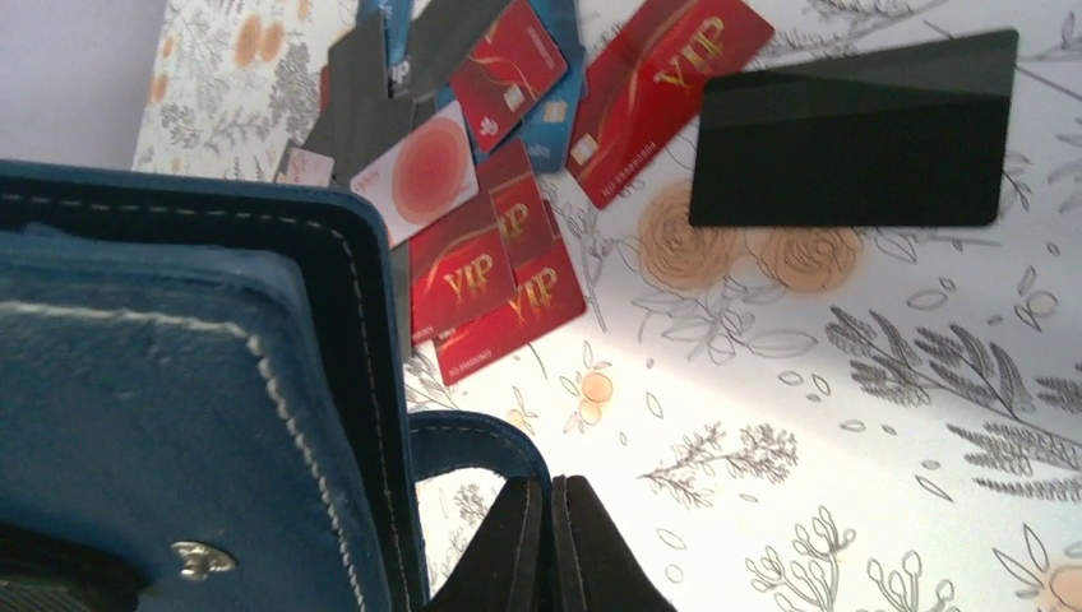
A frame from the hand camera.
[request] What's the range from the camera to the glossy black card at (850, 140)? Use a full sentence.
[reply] Along the camera's viewing axis, the glossy black card at (850, 140) is 16 cm out.
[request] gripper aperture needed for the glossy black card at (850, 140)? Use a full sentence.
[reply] The physical width of the glossy black card at (850, 140) comes out to 5 cm.
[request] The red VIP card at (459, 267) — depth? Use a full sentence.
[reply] The red VIP card at (459, 267) lies at roughly 26 cm from the camera.
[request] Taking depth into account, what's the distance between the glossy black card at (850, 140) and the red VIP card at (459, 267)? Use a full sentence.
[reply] Measured point to point, the glossy black card at (850, 140) and the red VIP card at (459, 267) are 16 cm apart.
